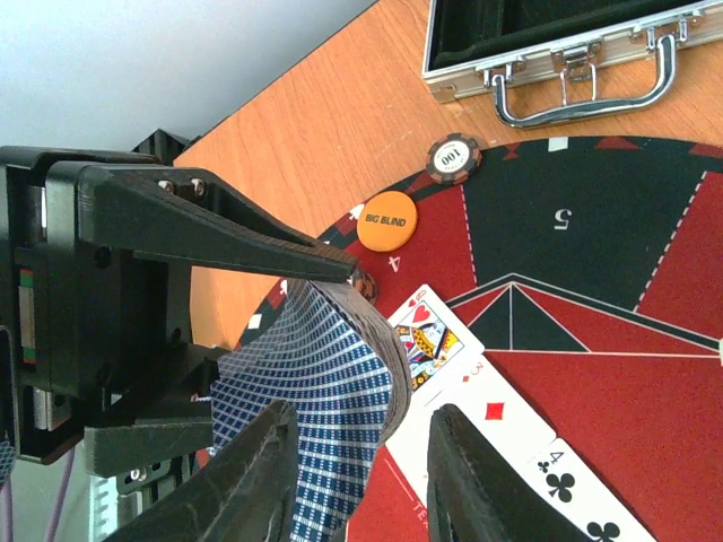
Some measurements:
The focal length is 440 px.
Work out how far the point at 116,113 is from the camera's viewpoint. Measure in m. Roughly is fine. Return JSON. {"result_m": 0.52}
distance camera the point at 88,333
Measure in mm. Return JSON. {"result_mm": 133}
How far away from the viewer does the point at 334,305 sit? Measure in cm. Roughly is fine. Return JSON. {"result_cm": 12}
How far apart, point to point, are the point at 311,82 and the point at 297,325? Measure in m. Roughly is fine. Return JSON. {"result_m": 0.36}
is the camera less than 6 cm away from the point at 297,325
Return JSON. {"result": false}
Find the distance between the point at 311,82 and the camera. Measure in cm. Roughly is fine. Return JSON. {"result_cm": 44}
